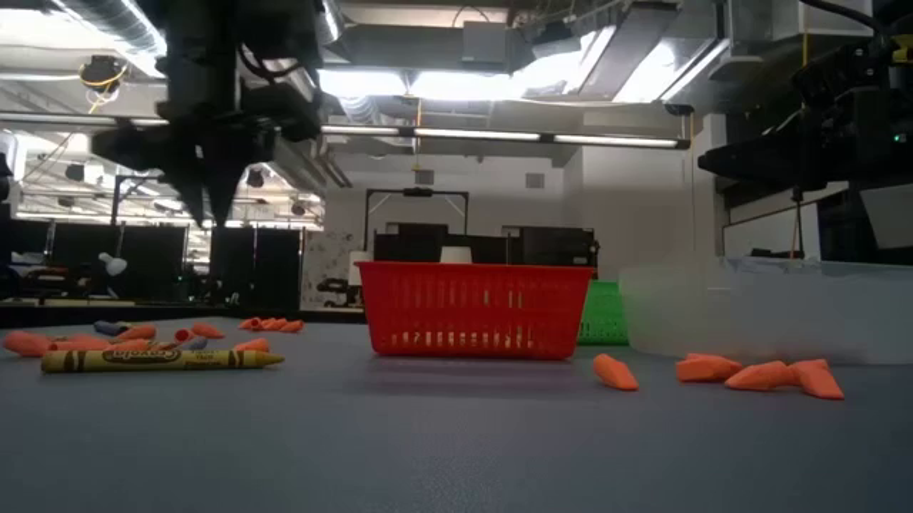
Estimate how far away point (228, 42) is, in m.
0.41
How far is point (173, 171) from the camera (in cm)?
37.7
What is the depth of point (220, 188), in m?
0.38
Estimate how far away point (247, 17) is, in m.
0.40
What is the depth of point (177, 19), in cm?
39.3
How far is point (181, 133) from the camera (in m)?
0.40
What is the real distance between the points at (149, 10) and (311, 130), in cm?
18.3
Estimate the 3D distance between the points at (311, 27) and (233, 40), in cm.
7.4
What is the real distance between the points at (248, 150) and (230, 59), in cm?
8.4
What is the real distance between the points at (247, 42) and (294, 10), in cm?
5.3
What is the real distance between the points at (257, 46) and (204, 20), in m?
0.04
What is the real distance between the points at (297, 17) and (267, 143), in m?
0.12
